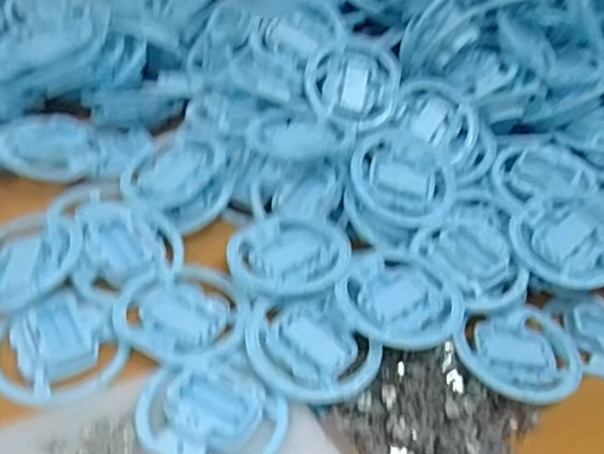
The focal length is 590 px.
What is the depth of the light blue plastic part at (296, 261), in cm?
52.5
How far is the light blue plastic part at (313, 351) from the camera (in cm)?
46.2
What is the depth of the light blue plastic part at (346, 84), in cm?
64.1
